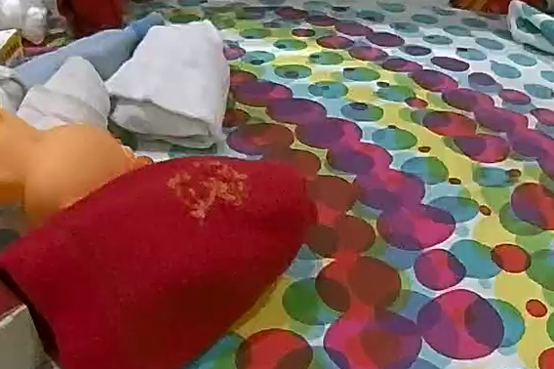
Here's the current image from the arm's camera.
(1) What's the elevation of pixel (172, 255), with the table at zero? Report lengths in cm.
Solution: 3.7 centimetres
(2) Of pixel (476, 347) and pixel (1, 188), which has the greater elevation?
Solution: Pixel (1, 188)
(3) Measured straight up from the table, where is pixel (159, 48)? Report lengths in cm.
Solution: 4.4 centimetres
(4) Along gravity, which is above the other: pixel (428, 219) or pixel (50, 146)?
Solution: Pixel (50, 146)
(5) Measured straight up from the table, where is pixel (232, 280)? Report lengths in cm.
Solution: 2.7 centimetres
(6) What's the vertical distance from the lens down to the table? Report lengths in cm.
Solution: 15.5 centimetres
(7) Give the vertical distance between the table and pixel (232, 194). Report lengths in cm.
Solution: 4.6 centimetres
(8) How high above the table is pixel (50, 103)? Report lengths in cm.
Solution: 3.9 centimetres
